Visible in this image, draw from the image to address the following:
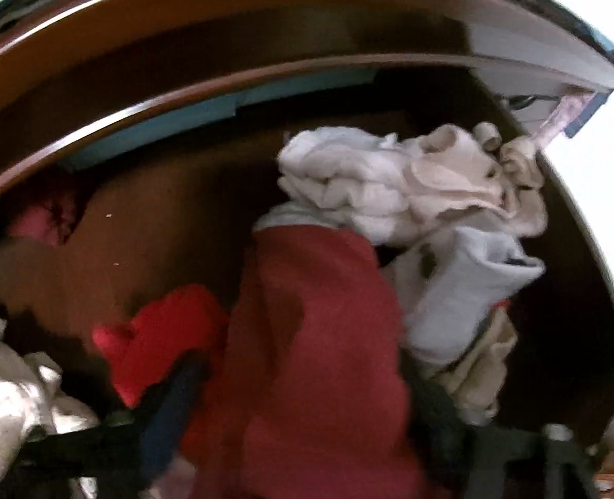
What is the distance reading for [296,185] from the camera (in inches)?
6.84

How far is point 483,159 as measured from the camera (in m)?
0.153

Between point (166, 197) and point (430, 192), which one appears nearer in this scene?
point (430, 192)

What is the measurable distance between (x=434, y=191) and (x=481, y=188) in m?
0.033

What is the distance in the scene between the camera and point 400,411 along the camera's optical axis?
8.0 cm

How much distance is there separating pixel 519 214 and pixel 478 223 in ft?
0.137

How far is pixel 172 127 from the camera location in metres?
0.201

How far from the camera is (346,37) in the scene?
0.328 feet

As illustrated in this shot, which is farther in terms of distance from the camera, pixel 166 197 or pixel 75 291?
pixel 166 197

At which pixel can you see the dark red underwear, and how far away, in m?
(320,385), 0.086 m

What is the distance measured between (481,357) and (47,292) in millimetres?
246

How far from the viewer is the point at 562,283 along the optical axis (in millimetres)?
161

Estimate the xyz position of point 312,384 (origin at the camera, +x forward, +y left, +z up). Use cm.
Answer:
(8.6, -0.2, -3.9)

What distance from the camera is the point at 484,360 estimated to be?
0.118 meters

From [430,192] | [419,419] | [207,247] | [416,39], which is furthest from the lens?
[207,247]

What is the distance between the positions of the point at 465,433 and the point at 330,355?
0.157ft

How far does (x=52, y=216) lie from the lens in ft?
0.520

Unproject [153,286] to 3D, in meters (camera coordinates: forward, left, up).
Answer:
(0.164, 0.087, -0.020)
